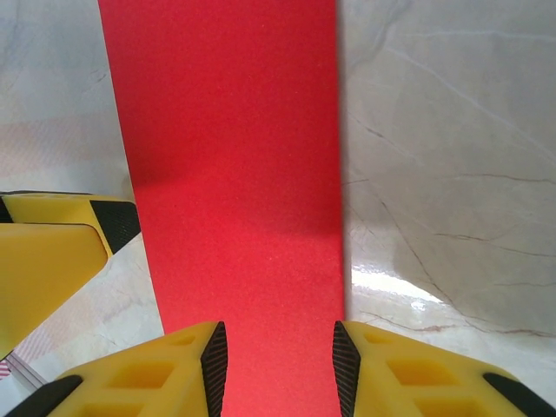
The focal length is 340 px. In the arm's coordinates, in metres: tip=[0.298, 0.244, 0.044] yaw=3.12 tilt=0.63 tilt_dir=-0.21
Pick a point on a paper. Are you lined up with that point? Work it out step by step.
Paper: at (235, 174)
Spot straight below the gripper: (333, 285)
Error right in the picture ≈ -0.039 m
Error up in the picture ≈ 0.035 m
Picture right, in the arm's axes = (cos(yaw), sin(yaw)) = (cos(3.12), sin(3.12)) = (-1.000, 0.022)
Picture up, in the arm's axes = (-sin(yaw), cos(yaw)) = (-0.022, -1.000)
Move = error right * picture right + error up * picture up = -0.039 * (-1.000, 0.022) + 0.035 * (-0.022, -1.000) = (0.038, -0.036) m
Target = tip + move = (0.298, 0.244) + (0.038, -0.036) = (0.336, 0.208) m
Distance to move = sqrt(0.038^2 + (-0.036)^2) = 0.052 m
Lined up (within 0.02 m)? 0.052 >= 0.02, so no
